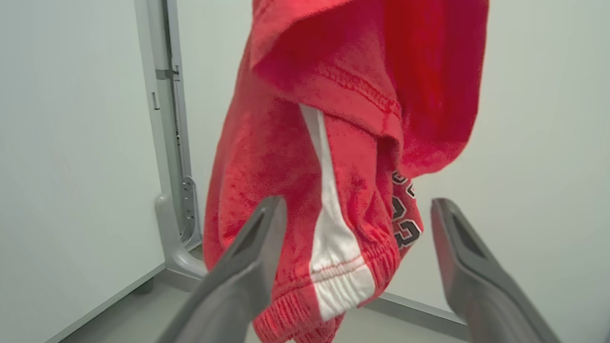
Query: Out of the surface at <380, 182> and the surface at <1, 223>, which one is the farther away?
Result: The surface at <1, 223>
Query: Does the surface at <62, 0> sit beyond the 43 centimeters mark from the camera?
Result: Yes
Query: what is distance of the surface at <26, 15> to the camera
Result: 56.6 centimeters
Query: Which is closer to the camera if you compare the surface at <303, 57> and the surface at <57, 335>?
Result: The surface at <303, 57>
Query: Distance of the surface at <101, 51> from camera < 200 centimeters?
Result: Yes
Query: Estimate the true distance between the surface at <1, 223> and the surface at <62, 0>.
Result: 35.0 centimeters
